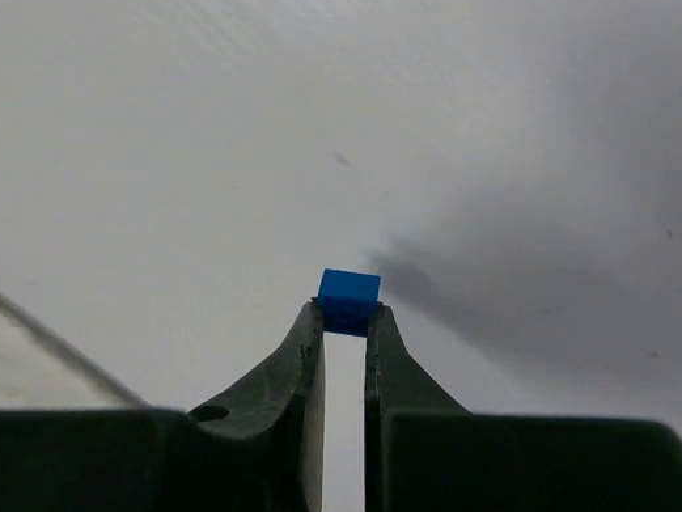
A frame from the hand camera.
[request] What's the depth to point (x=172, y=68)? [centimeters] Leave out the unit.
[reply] 15.2
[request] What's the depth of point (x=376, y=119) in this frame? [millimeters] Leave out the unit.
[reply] 137
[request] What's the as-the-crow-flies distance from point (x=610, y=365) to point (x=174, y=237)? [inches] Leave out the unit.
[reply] 6.2
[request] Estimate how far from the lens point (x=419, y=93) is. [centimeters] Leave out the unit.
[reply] 12.9
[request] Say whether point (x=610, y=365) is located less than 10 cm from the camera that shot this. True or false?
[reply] false
